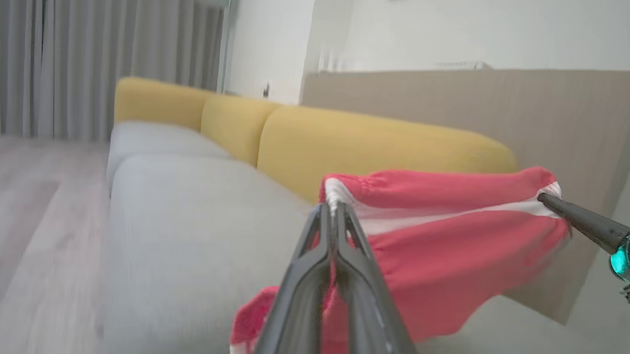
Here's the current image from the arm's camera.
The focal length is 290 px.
Question: 0.82 metres: is the point at x=448, y=36 farther than that from the camera? Format: JSON
Answer: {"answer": true}

Question: 0.3 metres: is the point at x=410, y=159 farther than that from the camera? Format: JSON
Answer: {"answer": true}

Question: 0.7 metres: is the point at x=424, y=80 farther than that from the camera? Format: JSON
Answer: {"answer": true}

Question: 2 metres: is the point at x=419, y=28 farther than that from the camera? Format: JSON
Answer: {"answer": false}

Question: 0.7 metres: is the point at x=130, y=320 farther than that from the camera? Format: JSON
Answer: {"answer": false}

Question: 7 metres: is the point at x=206, y=51 farther than that from the camera? Format: JSON
Answer: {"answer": false}

Question: distance the point at x=410, y=159 and the point at x=448, y=36
I need it in metres. A rough figure will do. Format: JSON
Answer: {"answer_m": 0.90}

